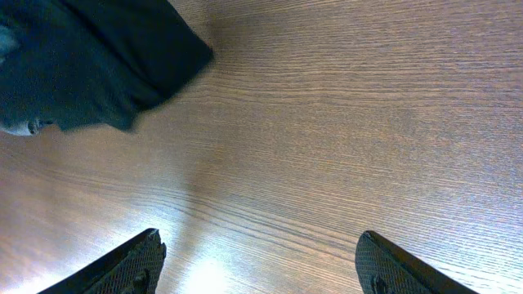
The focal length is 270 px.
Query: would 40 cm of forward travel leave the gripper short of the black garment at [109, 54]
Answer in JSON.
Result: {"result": false}
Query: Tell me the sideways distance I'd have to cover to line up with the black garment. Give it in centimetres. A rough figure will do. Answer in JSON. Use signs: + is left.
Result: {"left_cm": 12}
